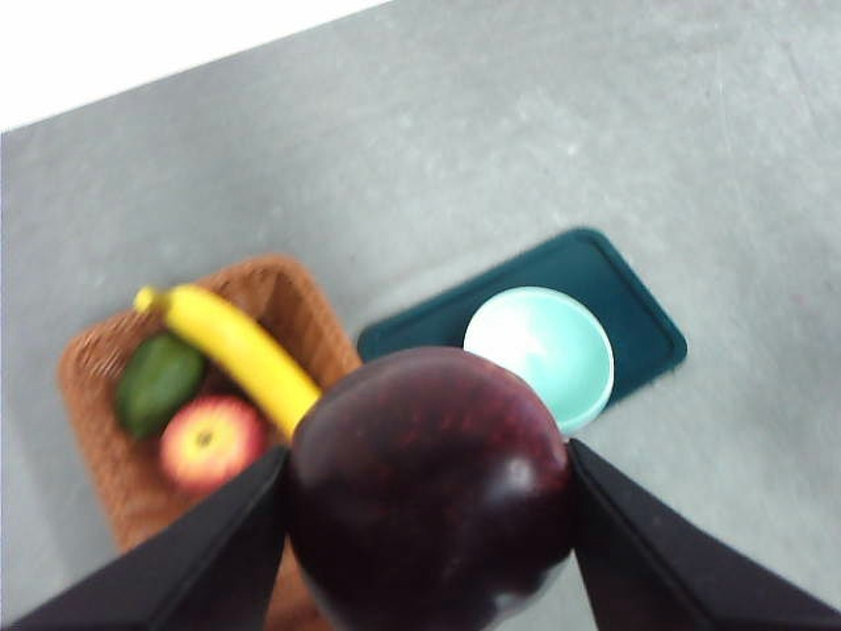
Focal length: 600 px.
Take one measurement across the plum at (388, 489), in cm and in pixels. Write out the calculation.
Real size ≈ 5.0 cm
Edges: (289, 489), (572, 489)
Size in pixels = 572 − 289 = 283 px
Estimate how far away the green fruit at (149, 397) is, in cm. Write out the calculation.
Real size ≈ 7.5 cm
Edges: (128, 429), (186, 342)
Size in pixels = √((186 − 128)² + (429 − 342)²) = 105 px
Distance from the camera = focal length × real size / size in pixels = 600 × 7.5 / 105 = 42.9 cm
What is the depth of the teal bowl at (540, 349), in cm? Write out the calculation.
Real size ≈ 12.3 cm
Edges: (490, 298), (608, 399)
Size in pixels = √((608 − 490)² + (399 − 298)²) = 155 px
Distance from the camera = focal length × real size / size in pixels = 600 × 12.3 / 155 = 47.6 cm
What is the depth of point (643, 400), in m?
0.530
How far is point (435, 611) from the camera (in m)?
0.093
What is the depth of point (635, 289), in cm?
56.8
